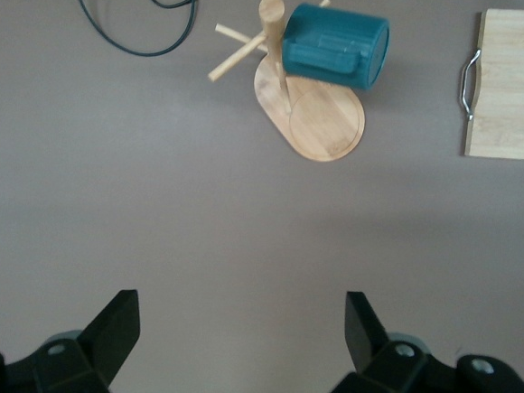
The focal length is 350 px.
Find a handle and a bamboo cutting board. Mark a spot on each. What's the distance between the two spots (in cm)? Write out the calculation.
Handle: pixel (479, 51), depth ≈ 57.3 cm
Bamboo cutting board: pixel (507, 128), depth ≈ 58.0 cm
Gap in the image plane ≈ 13.6 cm
Depth gap = 58.0 − 57.3 = 0.7 cm
Distance = √(gap in the image plane² + depth gap²) = √(13.6² + 0.7²) = 13.6 cm
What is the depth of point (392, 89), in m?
0.601
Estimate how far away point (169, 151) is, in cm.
63.9
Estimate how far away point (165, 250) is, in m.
0.659
